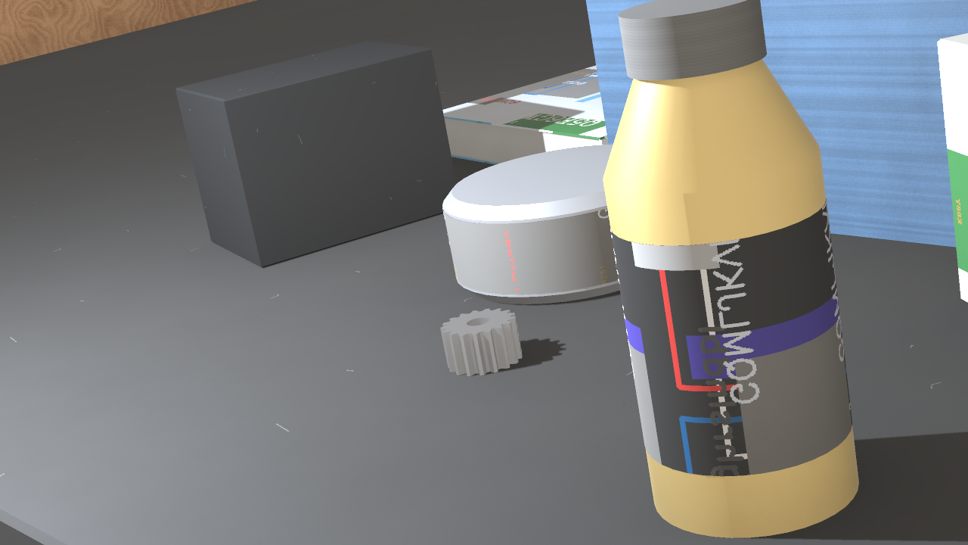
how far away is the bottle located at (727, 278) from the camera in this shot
Approximately 32.0 centimeters.
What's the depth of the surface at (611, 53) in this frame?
Approximately 59.3 centimeters.
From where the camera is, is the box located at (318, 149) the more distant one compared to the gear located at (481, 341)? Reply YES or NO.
YES.
